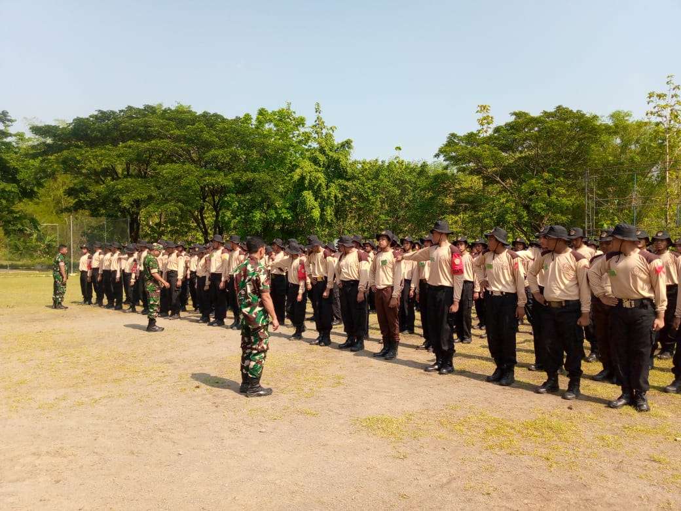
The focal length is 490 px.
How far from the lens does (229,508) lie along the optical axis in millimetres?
3658

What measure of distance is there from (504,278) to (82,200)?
31948 mm

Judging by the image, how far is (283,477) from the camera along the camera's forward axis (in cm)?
416

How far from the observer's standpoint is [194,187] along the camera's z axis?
25656mm

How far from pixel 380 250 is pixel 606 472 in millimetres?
5370

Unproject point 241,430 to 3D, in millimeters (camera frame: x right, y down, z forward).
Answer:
(-1076, 1893, 5266)

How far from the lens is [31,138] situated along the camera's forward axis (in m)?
50.3

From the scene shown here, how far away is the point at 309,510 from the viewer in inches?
143

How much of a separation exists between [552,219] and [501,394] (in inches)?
738

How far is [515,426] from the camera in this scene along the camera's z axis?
5.30m

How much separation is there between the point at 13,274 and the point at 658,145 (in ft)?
137

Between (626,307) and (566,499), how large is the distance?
3.02 m

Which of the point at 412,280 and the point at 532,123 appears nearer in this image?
the point at 412,280

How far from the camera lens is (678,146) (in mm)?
27281

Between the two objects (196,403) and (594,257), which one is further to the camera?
(594,257)

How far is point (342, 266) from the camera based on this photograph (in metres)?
9.55

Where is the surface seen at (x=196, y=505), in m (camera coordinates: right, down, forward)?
(-1.09, 1.90, 3.69)

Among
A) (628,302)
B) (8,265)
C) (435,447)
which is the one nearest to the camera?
(435,447)

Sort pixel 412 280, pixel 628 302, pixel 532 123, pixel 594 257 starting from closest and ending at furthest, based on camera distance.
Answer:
pixel 628 302 → pixel 594 257 → pixel 412 280 → pixel 532 123

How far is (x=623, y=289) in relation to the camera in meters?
5.93

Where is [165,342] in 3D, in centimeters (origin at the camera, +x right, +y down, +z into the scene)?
(-368, 183, 1024)

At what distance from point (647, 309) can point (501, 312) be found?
1816 mm

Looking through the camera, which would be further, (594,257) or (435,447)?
(594,257)
